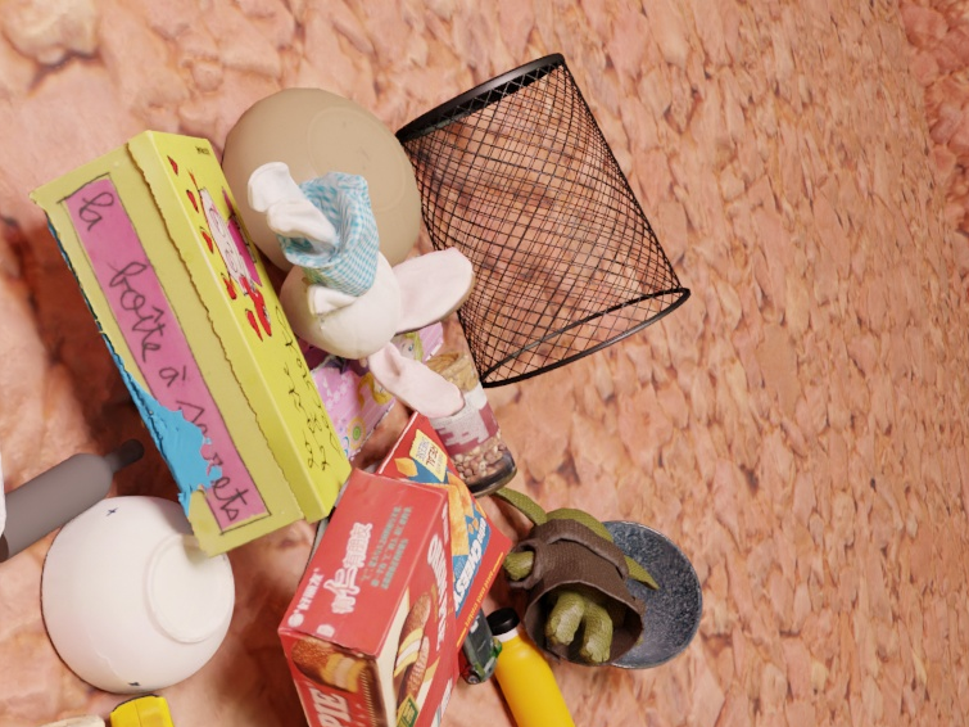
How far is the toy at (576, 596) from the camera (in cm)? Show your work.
Edges: (494, 492), (633, 642)
True span ~ 16.7 cm
Span in pixels = sqrt((633 - 494)**2 + (642 - 492)**2) = 205 px
Focal length ~ 1180 px
Depth = focal length * true span / span in pixels = 1180 * 16.7 / 205 = 96.1 cm
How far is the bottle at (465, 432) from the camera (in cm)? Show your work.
Edges: (435, 355), (494, 492)
True span ~ 11.6 cm
Span in pixels = sqrt((494 - 435)**2 + (492 - 355)**2) = 149 px
Depth = focal length * true span / span in pixels = 1180 * 11.6 / 149 = 91.9 cm
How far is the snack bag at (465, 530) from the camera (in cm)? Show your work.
Edges: (415, 414), (457, 647)
True span ~ 17.2 cm
Span in pixels = sqrt((457 - 415)**2 + (647 - 414)**2) = 237 px
Depth = focal length * true span / span in pixels = 1180 * 17.2 / 237 = 85.6 cm
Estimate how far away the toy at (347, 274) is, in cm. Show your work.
Edges: (256, 168), (457, 411)
True span ~ 19.5 cm
Span in pixels = sqrt((457 - 256)**2 + (411 - 168)**2) = 315 px
Depth = focal length * true span / span in pixels = 1180 * 19.5 / 315 = 73.0 cm
